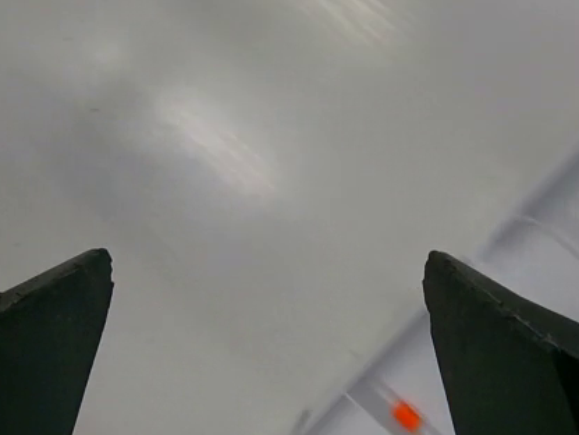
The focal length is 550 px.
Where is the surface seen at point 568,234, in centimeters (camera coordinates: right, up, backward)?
(16.9, -1.0, -33.1)

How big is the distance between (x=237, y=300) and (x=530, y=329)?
33.0 centimetres

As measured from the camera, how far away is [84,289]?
130 millimetres

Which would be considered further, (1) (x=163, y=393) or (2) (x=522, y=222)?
(1) (x=163, y=393)

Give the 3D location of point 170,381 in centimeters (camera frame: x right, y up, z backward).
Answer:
(-9.5, -13.0, -43.8)

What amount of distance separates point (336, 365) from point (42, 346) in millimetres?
306

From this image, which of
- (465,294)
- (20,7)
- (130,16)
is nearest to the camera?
(465,294)

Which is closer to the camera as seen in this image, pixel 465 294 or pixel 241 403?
pixel 465 294

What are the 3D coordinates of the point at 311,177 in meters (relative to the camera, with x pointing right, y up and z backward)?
(0.015, 0.027, -0.377)

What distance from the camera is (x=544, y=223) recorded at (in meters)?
0.334

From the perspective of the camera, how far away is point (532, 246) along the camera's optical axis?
338 millimetres

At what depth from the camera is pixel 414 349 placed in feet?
1.211

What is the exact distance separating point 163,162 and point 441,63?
0.210m

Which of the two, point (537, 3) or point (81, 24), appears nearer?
point (537, 3)

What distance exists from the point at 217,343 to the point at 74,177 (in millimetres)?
175

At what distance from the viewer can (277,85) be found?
37.4cm

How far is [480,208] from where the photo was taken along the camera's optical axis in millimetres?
346

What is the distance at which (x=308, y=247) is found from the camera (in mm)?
386

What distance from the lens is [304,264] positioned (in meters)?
0.389

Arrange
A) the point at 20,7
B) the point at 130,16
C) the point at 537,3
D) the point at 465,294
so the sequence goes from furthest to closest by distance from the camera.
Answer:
the point at 20,7, the point at 130,16, the point at 537,3, the point at 465,294

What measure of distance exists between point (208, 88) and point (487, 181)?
0.661ft

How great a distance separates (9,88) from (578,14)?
1.381 feet

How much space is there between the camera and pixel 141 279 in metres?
0.432
